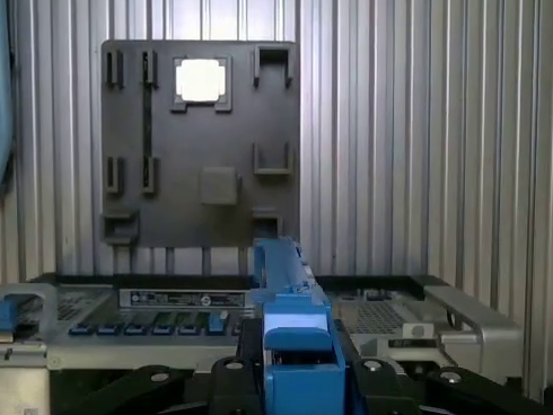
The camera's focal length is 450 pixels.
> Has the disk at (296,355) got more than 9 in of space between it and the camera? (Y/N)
N
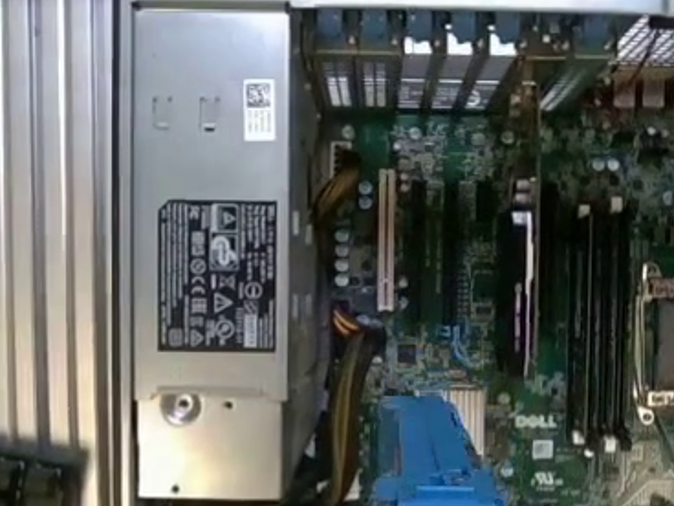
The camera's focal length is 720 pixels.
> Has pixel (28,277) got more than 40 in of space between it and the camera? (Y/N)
N
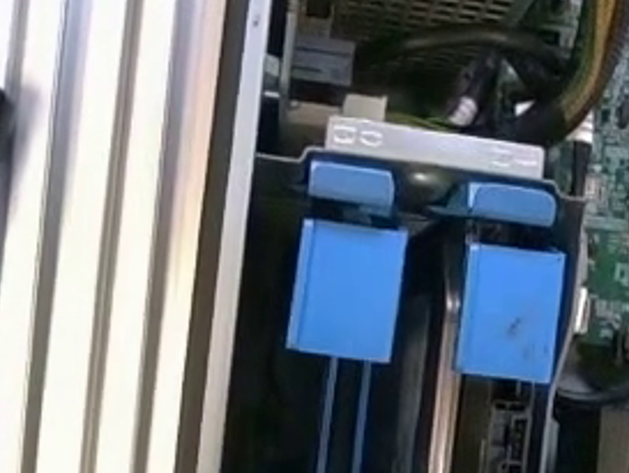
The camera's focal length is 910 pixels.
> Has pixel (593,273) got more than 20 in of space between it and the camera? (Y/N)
N
